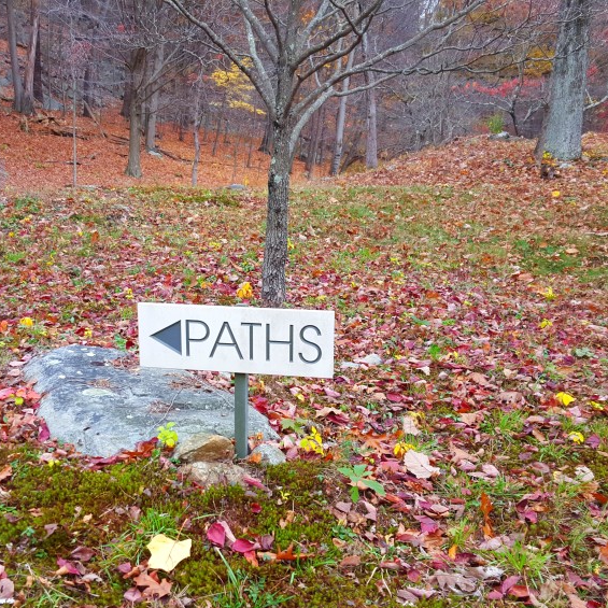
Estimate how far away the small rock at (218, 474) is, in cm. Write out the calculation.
Edges: (178, 472), (249, 475)
Physical size ≈ 36.6 cm
Size in pixels = √((249 - 178)² + (475 - 472)²) = 71 px
Focal length ≈ 560 px
Distance = focal length × physical size / size in pixels = 560 × 36.6 / 71 = 288.7 cm
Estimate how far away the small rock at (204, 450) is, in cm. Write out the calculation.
Edges: (175, 450), (234, 448)
Physical size ≈ 31.8 cm
Size in pixels = √((234 - 175)² + (450 - 448)²) = 59 px
Distance = focal length × physical size / size in pixels = 560 × 31.8 / 59 = 301.8 cm
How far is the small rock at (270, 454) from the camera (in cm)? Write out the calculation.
Edges: (249, 456), (286, 457)
Physical size ≈ 20.3 cm
Size in pixels = √((286 - 249)² + (457 - 456)²) = 37 px
Distance = focal length × physical size / size in pixels = 560 × 20.3 / 37 = 307.2 cm
